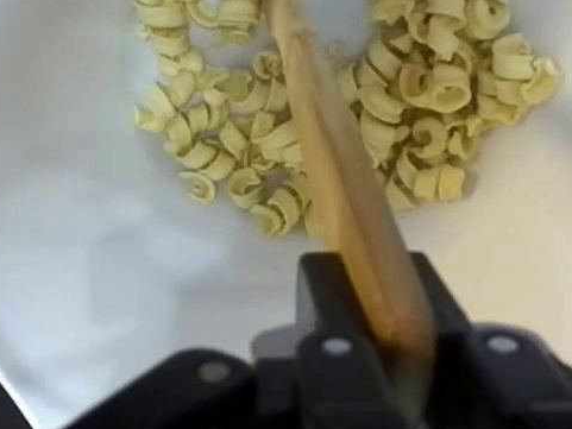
Question: If you measured straight from the surface at column 434, row 420 to the surface at column 552, row 382 with a ruler, what would you get? Use a full sentence.
Answer: The estimated distance from the surface at column 552, row 382 to the surface at column 434, row 420 is 2.5 centimetres.

Question: Could you figure out which of the surface at column 194, row 396 and the surface at column 347, row 288 is farther away? Use a full sentence.
Answer: Of the surface at column 194, row 396 and the surface at column 347, row 288, the one with the larger depth is the surface at column 347, row 288.

Question: How far is the surface at column 552, row 382 from where the picture was taken? Use a full sentence.
Answer: From the viewpoint of this photo, the surface at column 552, row 382 is 12.3 centimetres away.

Question: What's the z-distance of the surface at column 525, row 415 from the camera? Use a full sentence.
Answer: The surface at column 525, row 415 has a depth from the camera of 10.7 centimetres.

Question: Based on this photo, what's the distance between the surface at column 402, row 319 and the surface at column 194, row 396? Use a full sentence.
Answer: The surface at column 402, row 319 and the surface at column 194, row 396 sit about 4.5 centimetres from each other.

Question: How far are the surface at column 347, row 288 and the surface at column 360, row 347 from each other? Use a full sentence.
Answer: The segment joining the surface at column 347, row 288 and the surface at column 360, row 347 has a length of 2.6 centimetres.

Question: In this picture, how far from the camera is the surface at column 402, row 319? Use a full sentence.
Answer: The surface at column 402, row 319 is at a depth of 14.5 centimetres.

